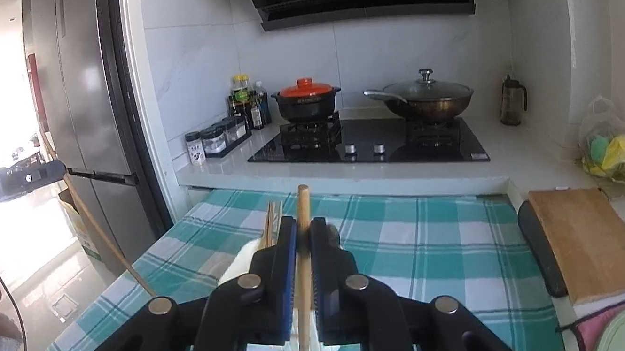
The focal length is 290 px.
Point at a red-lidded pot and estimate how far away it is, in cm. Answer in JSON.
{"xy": [306, 100], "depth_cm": 95.7}
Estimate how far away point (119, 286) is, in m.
0.496
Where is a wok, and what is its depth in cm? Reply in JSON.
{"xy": [424, 100], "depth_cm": 77.2}
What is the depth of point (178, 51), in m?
0.949
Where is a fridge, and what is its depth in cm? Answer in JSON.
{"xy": [71, 85], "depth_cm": 94.4}
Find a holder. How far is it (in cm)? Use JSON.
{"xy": [240, 259], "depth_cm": 40.4}
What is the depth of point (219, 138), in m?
1.032
